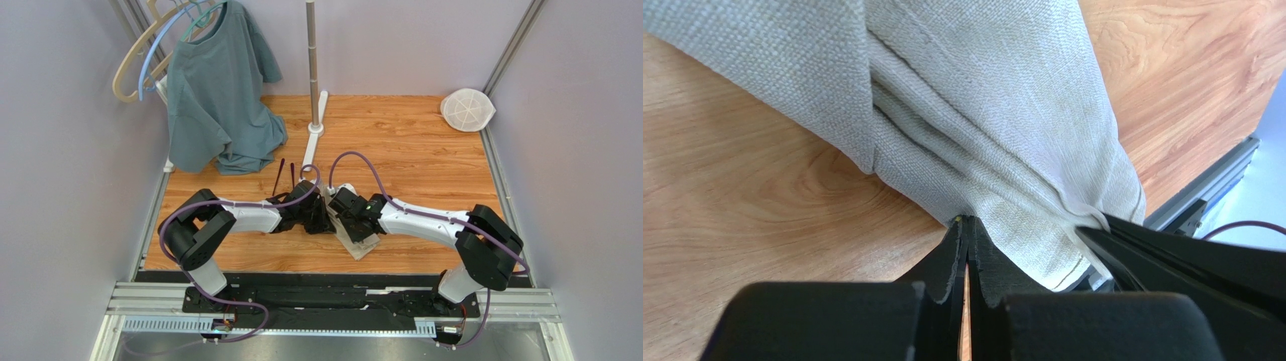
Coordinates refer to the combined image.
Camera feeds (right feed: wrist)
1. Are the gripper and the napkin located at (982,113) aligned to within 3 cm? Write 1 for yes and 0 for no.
0
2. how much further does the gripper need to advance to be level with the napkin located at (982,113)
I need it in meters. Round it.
0.02 m
